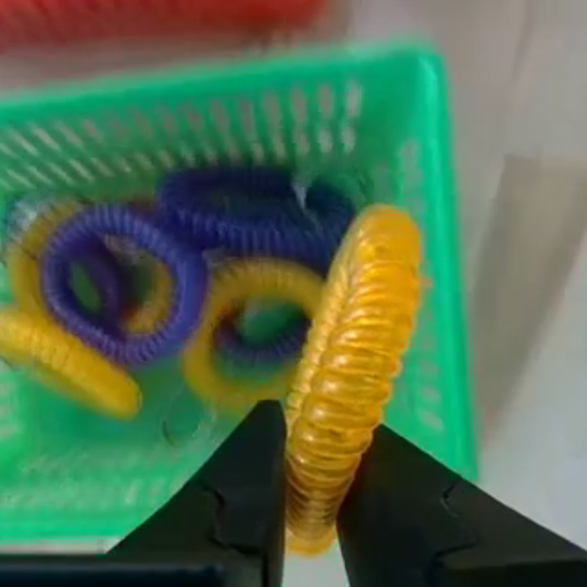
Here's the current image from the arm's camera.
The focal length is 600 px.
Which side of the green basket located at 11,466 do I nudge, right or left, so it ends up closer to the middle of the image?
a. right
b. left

b.

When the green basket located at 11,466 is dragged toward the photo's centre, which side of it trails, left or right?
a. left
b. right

a.

